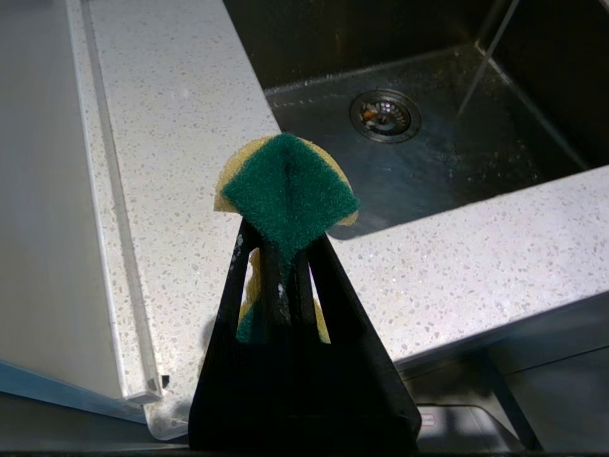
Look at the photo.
Operator: Can the hand, opened 4.8 cm, get around the round metal drain strainer at (385,116)? Write 1 for yes and 0 for no.
Robot: 0
Operator: Please give distance of the round metal drain strainer at (385,116) from the wet stainless steel sink basin at (430,160). No need to be exact.
Robot: 11 cm
Operator: Estimate the distance from the camera to the round metal drain strainer at (385,116). No need to be exact.
Robot: 70 cm
